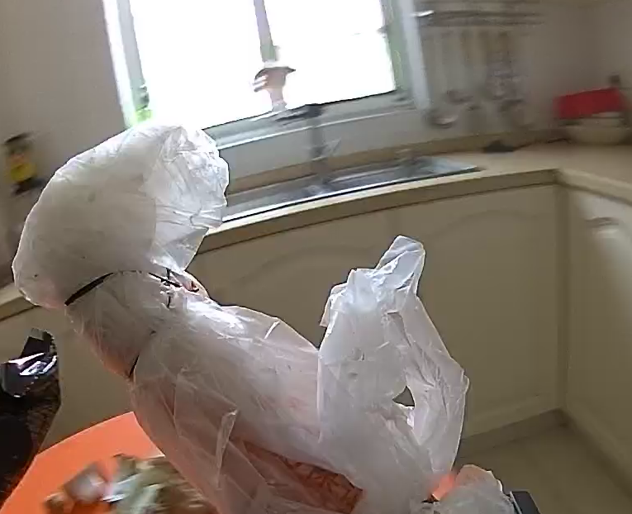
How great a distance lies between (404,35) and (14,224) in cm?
137.6

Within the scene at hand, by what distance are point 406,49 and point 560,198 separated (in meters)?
0.781

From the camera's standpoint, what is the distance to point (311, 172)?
1598 millimetres

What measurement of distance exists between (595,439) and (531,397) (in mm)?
224

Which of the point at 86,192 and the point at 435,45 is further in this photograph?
the point at 435,45

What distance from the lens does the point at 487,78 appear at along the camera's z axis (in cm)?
160.9

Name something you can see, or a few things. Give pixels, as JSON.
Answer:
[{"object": "crinkled clear plastic bag", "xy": [262, 397]}]

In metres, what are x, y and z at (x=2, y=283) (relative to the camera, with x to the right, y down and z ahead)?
(-0.894, 0.022, 1.253)

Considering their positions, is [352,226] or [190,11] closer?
[352,226]

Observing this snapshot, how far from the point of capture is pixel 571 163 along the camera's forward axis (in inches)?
46.06

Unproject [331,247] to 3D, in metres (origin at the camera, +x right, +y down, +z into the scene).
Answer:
(0.034, -0.021, 1.112)

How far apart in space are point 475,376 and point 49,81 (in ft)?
5.257

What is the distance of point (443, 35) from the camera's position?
1568 millimetres

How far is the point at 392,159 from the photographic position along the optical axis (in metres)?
1.634

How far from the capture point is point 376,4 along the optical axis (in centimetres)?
164.1

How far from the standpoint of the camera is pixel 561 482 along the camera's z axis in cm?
113.2

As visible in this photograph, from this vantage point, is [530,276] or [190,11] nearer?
[530,276]

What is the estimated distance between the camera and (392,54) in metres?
1.677
